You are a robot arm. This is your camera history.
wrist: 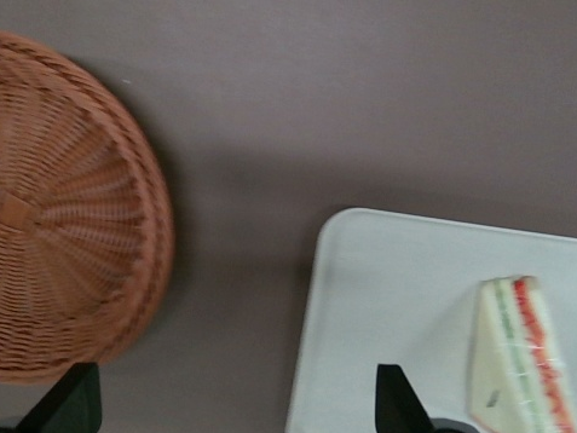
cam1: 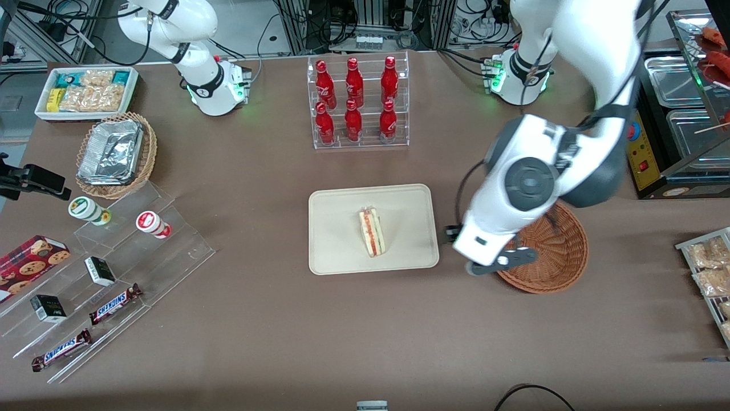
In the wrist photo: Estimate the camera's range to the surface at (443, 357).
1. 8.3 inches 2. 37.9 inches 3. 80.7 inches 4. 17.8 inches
4. 17.8 inches
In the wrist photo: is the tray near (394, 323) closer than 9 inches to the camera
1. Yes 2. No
2. No
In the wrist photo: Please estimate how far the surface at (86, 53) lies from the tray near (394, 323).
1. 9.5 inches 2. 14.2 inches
2. 14.2 inches
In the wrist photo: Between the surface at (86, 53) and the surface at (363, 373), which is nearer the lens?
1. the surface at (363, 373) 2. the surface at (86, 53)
2. the surface at (86, 53)
